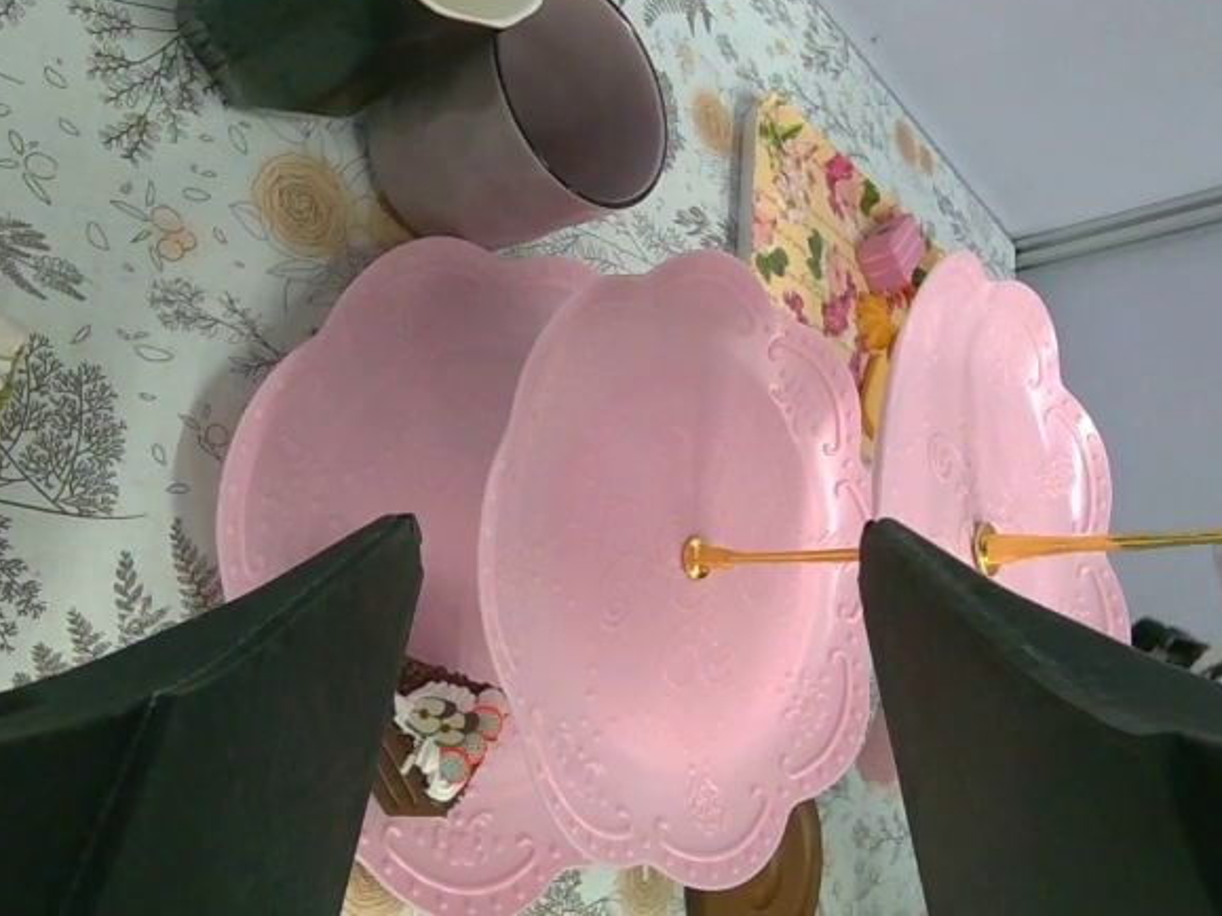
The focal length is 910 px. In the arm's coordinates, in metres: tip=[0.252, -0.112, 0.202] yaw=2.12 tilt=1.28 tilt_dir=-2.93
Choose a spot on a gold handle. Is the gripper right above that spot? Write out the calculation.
Gold handle: at (1001, 547)
Going straight down, the gripper lands at: (173, 586)
Error right in the image ≈ 0.125 m
Error up in the image ≈ 0.008 m
Image right, in the arm's axes = (cos(yaw), sin(yaw)) = (cos(2.12), sin(2.12)) = (-0.522, 0.853)
Image up, in the arm's axes = (-sin(yaw), cos(yaw)) = (-0.853, -0.522)
Move = error right × image right + error up × image up = 0.125 × (-0.522, 0.853) + 0.008 × (-0.853, -0.522) = (-0.072, 0.102) m
Target = tip + move = (0.252, -0.112) + (-0.072, 0.102) = (0.180, -0.010) m
Length of the move = √((-0.072)² + 0.102²) = 0.125 m
Lined up (within 0.02 m)? 0.125 ≥ 0.02, so no
